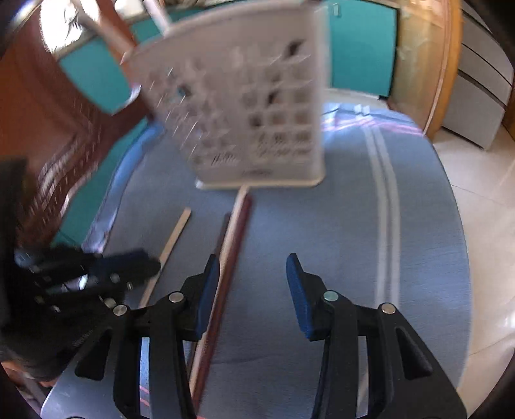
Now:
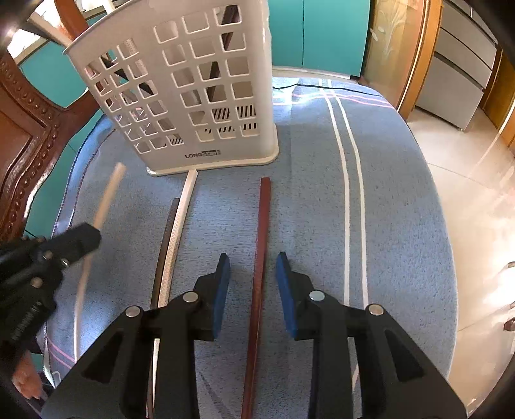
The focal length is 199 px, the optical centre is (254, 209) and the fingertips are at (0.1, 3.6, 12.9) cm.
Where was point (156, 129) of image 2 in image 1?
[212, 145]
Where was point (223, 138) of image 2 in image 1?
[276, 159]
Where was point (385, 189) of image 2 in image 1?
[415, 214]
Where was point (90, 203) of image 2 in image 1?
[135, 209]
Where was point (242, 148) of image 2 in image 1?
[293, 170]
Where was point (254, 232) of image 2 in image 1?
[300, 249]
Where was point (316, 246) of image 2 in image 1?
[354, 263]
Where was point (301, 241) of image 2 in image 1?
[342, 258]
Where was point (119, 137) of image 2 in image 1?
[166, 147]
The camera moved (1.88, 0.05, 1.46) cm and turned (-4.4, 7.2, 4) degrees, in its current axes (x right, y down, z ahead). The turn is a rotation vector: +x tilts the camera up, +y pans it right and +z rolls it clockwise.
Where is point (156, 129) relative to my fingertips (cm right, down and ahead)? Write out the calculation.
Same point in image 1: (212, 145)
Lens distortion: too large to triangulate
Estimated depth ≈ 13.2 cm
Right of the camera ≈ -7.7 cm
Down from the camera ≈ -6.2 cm
From the fingertips = (right, down, depth) − fingertips = (-7.7, -6.2, 13.2) − (0.1, 3.6, 12.9) = (-7.8, -9.8, 0.3) cm
If I closed now, would that point be between the fingertips? no
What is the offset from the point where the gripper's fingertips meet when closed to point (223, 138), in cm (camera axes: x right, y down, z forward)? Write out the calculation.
Same point in image 1: (276, 159)
Lens distortion: too large to triangulate
Estimated depth ≈ 14.4 cm
Right of the camera ≈ -2.4 cm
Down from the camera ≈ -5.5 cm
From the fingertips = (right, down, depth) − fingertips = (-2.4, -5.5, 14.4) − (0.1, 3.6, 12.9) = (-2.5, -9.1, 1.5) cm
If I closed now, would that point be between the fingertips? no
